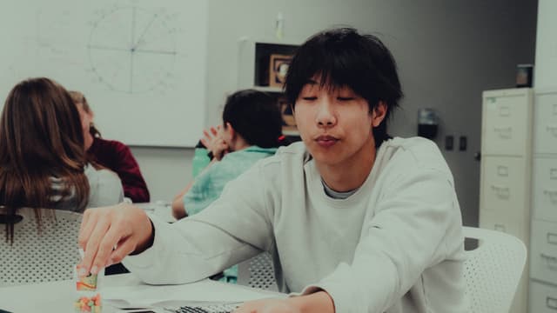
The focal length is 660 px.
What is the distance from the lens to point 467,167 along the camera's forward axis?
5.34 metres

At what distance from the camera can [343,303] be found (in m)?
0.90

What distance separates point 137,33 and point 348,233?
3.29 m

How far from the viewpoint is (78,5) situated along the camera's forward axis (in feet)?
13.6

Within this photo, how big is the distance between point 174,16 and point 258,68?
0.68 m

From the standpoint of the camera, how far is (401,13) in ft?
16.7

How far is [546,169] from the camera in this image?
11.7 feet

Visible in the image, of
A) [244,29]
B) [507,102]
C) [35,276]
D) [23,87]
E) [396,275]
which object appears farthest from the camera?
[244,29]

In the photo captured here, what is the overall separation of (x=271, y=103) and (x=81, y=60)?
1.88m

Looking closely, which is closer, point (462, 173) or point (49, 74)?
point (49, 74)

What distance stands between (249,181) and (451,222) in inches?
19.1

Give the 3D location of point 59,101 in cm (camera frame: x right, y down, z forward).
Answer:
(-74, -19, 223)

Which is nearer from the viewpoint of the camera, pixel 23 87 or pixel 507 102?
pixel 23 87

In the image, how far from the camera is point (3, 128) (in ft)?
7.20

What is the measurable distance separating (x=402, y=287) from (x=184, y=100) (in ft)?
11.5

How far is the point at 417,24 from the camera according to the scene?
16.9ft

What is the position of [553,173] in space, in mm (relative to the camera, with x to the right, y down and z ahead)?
(1475, 91, 3525)

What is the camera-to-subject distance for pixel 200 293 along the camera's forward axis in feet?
4.11

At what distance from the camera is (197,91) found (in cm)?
439

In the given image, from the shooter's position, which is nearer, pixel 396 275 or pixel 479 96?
pixel 396 275

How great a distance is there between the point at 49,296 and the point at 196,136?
3189mm

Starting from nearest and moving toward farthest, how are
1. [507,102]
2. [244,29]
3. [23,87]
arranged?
[23,87] < [507,102] < [244,29]

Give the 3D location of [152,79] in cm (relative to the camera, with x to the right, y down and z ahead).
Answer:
(-83, -51, 431)
